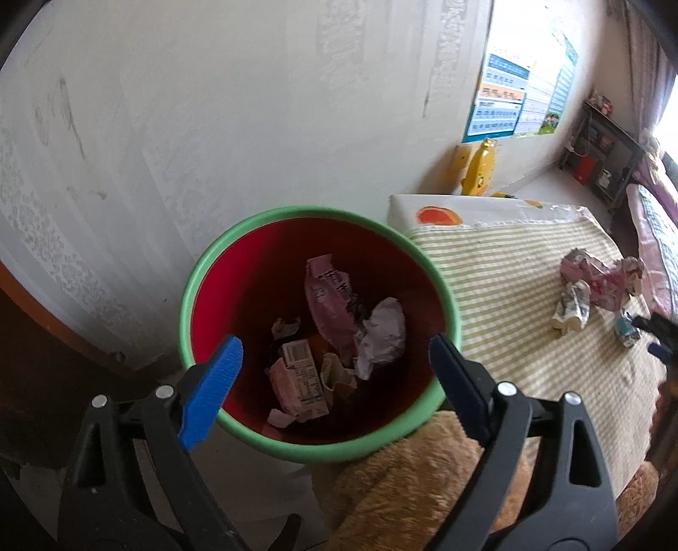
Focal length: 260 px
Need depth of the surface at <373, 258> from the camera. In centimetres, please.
29 cm
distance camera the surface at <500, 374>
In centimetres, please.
19 cm
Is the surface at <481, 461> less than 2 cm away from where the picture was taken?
no
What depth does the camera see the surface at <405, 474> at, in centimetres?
10 cm
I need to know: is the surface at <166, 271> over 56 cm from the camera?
no
